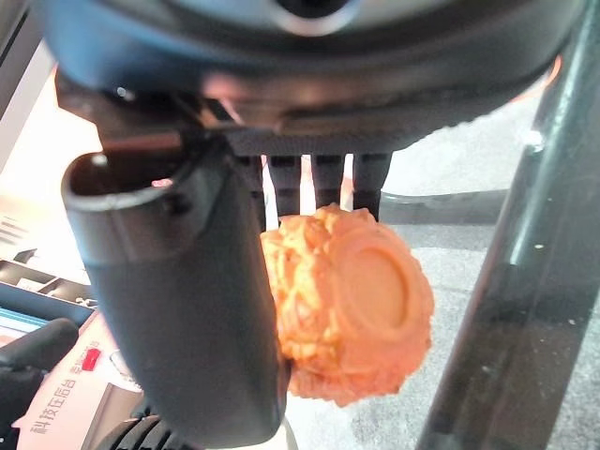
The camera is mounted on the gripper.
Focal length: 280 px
the spot at (351, 352) depth (from camera) = 0.087 m
the spot at (188, 334) depth estimate = 0.056 m
the spot at (189, 391) distance to camera = 0.064 m
front-most of the spot at (233, 144), the spot at (289, 299) = the spot at (233, 144)
the spot at (134, 368) observed depth = 0.060 m
distance from camera to the spot at (179, 84) = 0.046 m
the spot at (189, 391) to the spot at (233, 144) dist = 0.056 m
